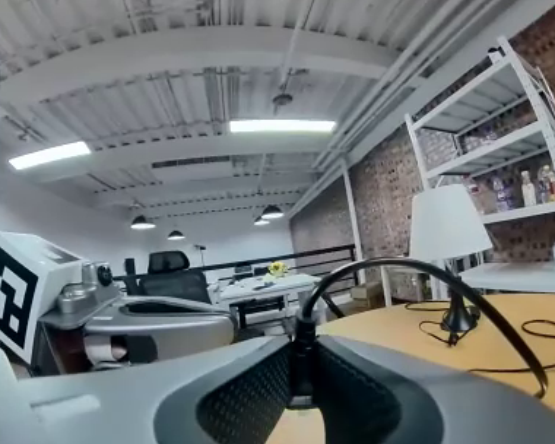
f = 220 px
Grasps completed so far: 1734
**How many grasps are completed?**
1734 grasps have been completed so far.

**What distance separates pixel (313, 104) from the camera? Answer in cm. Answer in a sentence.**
As far as I can tell, pixel (313, 104) is 259 cm from the camera.

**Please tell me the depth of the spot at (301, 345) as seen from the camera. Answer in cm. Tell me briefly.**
The depth of the spot at (301, 345) is 10 cm.

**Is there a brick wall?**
Yes, there is a brick wall on the right.

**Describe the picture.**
A wide-angle view of an office-like room with a white beamed ceiling, a brick wall, shelves, a lamp on a wooden table, a black chair, and grey robot or gripper parts in the foreground.

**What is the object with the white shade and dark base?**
Lamp

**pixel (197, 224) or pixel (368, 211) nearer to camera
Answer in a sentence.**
Of pixel (197, 224) and pixel (368, 211), the shallower in depth is pixel (368, 211).

